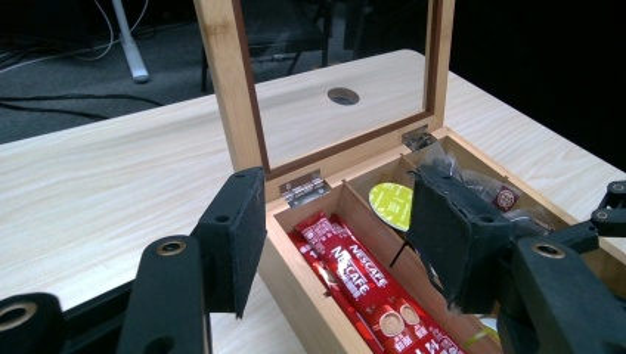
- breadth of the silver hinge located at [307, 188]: 2.0 cm.
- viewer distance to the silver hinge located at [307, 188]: 25.2 cm.
